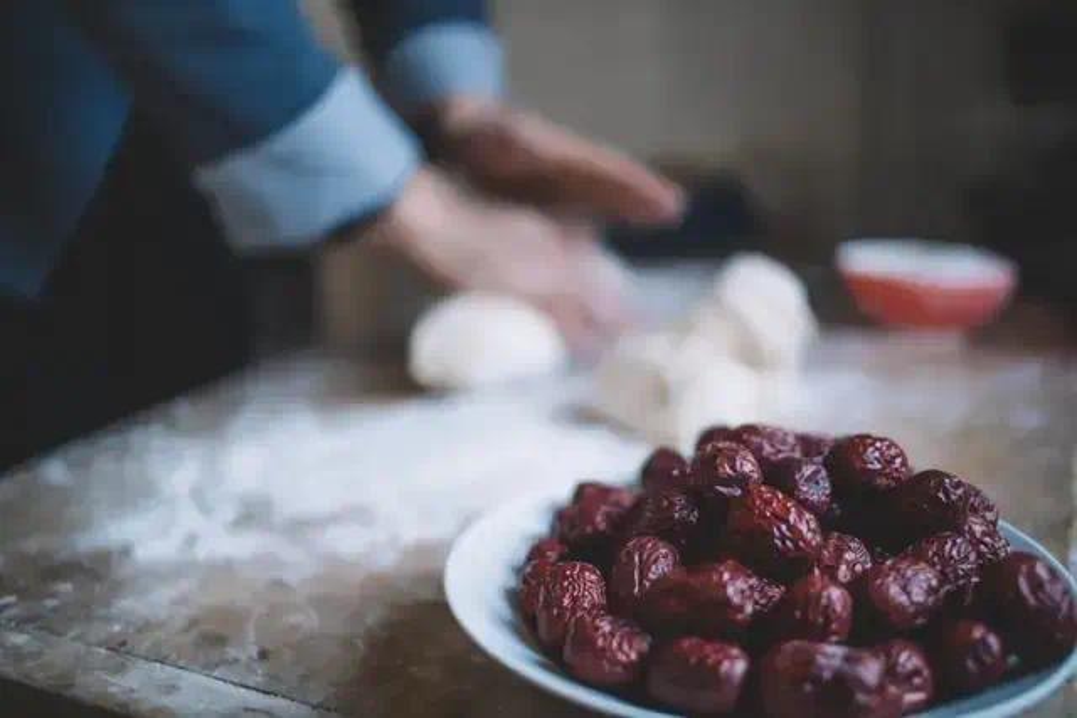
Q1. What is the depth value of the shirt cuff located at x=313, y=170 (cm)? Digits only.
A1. 89.3

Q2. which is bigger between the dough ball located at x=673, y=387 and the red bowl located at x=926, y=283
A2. red bowl

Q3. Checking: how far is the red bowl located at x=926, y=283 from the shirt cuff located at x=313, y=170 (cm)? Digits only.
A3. 38.1

